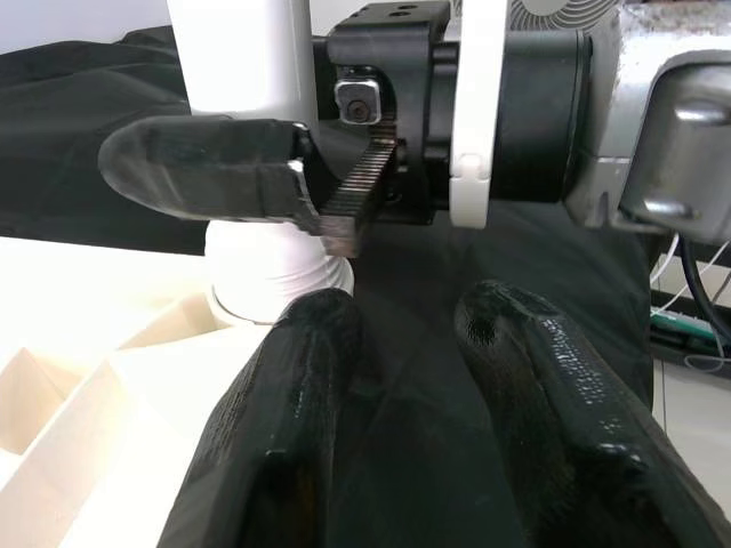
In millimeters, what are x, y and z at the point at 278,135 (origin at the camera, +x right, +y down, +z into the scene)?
(-19, -29, 97)

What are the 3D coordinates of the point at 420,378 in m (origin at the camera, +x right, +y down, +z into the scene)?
(0.022, 0.044, 0.197)

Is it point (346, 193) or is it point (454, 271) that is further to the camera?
point (454, 271)

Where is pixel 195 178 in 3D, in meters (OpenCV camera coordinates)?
(-0.037, -0.021, 0.100)

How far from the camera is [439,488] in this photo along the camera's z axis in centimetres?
16.1

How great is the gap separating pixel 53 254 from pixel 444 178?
0.157 m

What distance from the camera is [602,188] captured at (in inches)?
4.25

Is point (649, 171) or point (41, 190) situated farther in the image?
point (41, 190)

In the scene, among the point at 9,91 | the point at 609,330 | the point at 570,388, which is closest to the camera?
the point at 570,388

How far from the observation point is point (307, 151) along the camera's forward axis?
0.099 meters

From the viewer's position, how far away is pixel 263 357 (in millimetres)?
70

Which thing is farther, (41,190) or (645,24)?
(41,190)

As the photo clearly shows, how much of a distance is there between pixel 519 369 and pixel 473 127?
5.7 cm

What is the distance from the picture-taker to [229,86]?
0.119 meters

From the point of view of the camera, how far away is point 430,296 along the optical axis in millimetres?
236

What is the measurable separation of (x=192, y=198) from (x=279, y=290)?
51mm

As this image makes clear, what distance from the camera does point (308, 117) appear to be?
0.434 ft

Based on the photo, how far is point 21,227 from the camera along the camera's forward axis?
10.73 inches

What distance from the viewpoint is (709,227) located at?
4.04 inches

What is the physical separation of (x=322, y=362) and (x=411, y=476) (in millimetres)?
115

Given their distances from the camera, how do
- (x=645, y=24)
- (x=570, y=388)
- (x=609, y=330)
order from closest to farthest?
(x=570, y=388), (x=645, y=24), (x=609, y=330)

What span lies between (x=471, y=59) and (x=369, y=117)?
0.084 ft

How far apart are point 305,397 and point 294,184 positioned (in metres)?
0.050
